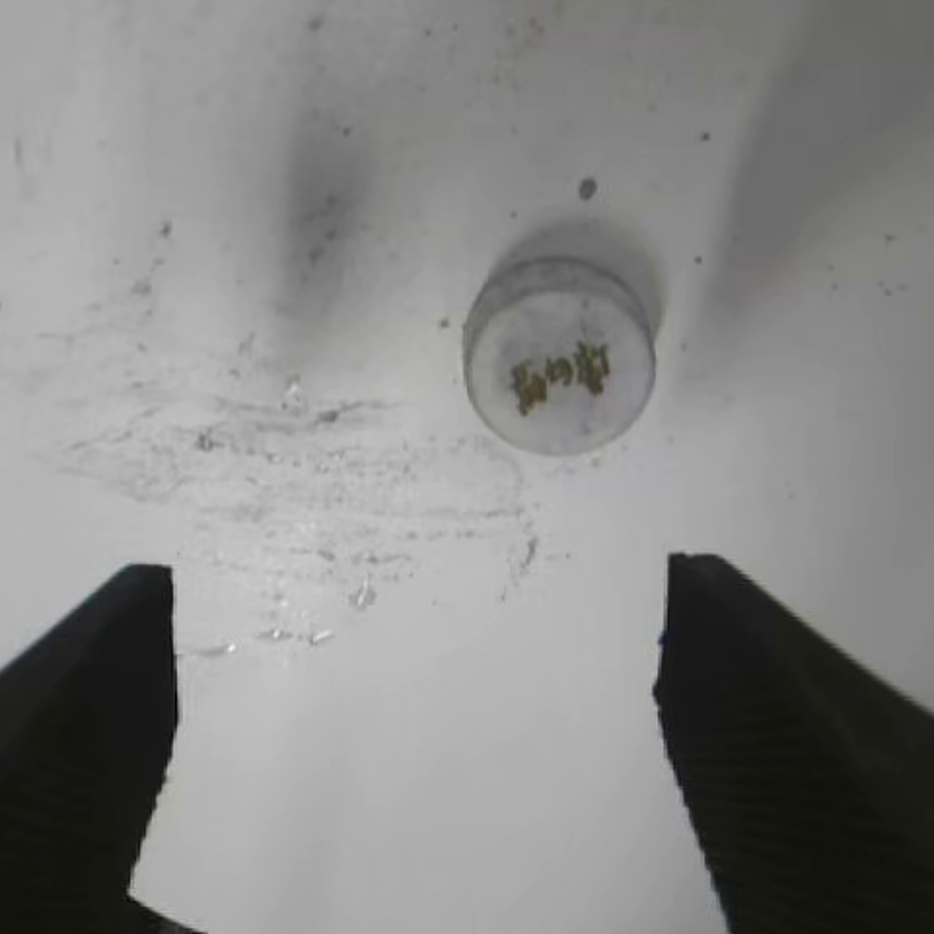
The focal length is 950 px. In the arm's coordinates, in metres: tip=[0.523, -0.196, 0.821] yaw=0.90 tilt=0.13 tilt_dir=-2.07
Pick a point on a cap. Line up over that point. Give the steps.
Cap: pixel (561, 355)
Where the gripper would land: (453, 453)
Gap right in the picture ≈ 0.017 m
Gap up in the picture ≈ 0.024 m
Picture right, in the arm's axes = (cos(yaw), sin(yaw)) = (cos(0.90), sin(0.90)) = (0.622, 0.783)
Picture up, in the arm's axes = (-sin(yaw), cos(yaw)) = (-0.783, 0.622)
Move = gap right × picture right + gap up × picture up = 0.017 × (0.622, 0.783) + 0.024 × (-0.783, 0.622) = (-0.008, 0.028) m
Goal = tip + move = (0.523, -0.196) + (-0.008, 0.028) = (0.515, -0.168) m
Distance to move = √((-0.008)² + 0.028²) = 0.029 m
Lined up to begin with (within 0.02 m)? 0.029 ≥ 0.02, so no
